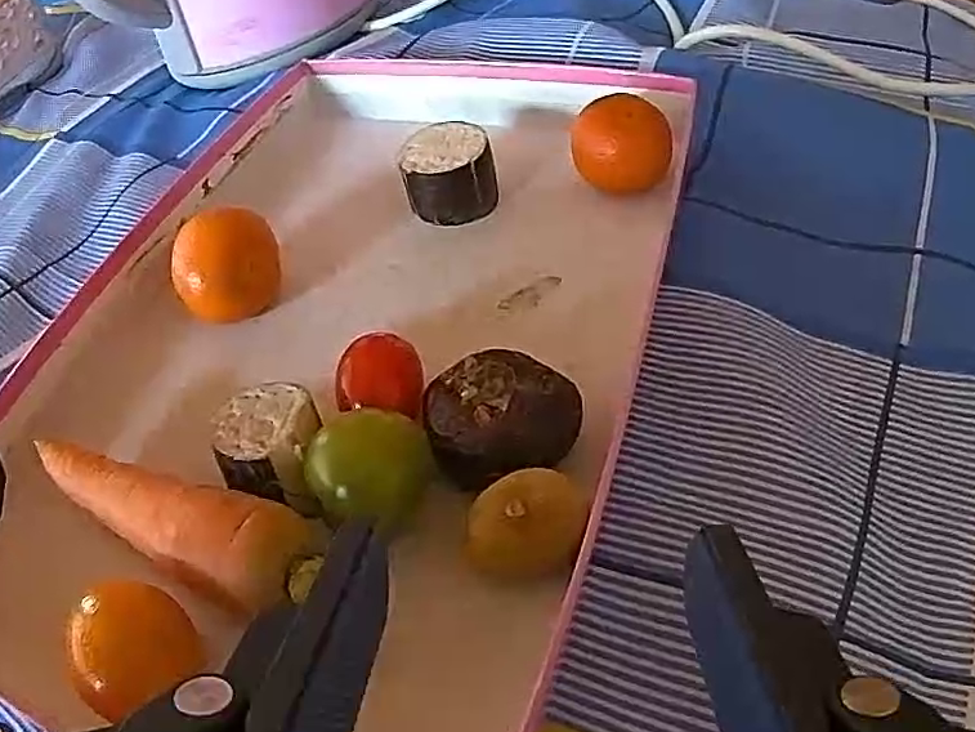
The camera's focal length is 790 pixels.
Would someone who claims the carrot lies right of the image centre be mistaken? yes
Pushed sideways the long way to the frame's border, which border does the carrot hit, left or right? right
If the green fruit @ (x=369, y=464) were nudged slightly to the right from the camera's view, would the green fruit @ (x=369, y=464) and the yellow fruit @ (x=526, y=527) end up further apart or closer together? closer together
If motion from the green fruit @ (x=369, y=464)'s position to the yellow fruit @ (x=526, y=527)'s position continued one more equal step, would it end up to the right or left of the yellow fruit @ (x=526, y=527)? right
